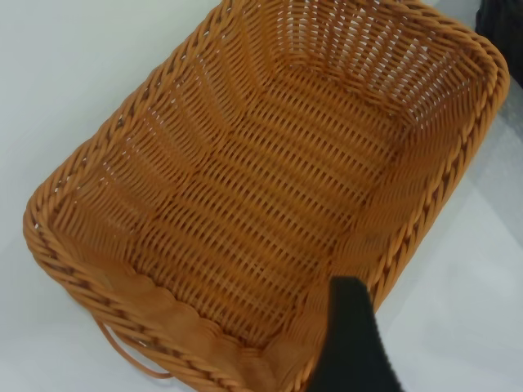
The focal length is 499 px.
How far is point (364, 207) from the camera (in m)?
0.43
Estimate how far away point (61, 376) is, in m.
0.39
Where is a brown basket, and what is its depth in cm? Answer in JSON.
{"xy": [269, 188], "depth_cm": 43.8}
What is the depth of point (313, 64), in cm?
47.7
